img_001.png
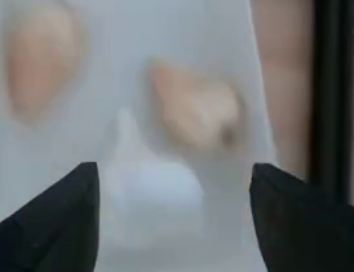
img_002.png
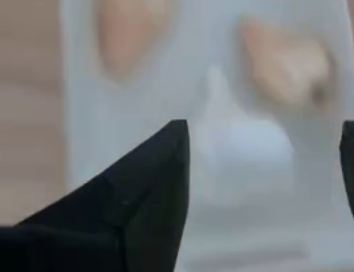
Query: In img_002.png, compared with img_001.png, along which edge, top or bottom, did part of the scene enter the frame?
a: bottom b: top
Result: a: bottom
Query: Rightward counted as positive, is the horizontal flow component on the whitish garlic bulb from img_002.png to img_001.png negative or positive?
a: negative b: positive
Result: a: negative
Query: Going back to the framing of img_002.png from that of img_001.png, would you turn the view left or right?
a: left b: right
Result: a: left
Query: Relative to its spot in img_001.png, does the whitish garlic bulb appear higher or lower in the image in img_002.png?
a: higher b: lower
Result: a: higher
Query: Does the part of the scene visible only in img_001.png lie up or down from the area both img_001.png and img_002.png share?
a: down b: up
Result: b: up
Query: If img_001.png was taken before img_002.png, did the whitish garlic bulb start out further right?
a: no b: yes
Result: a: no
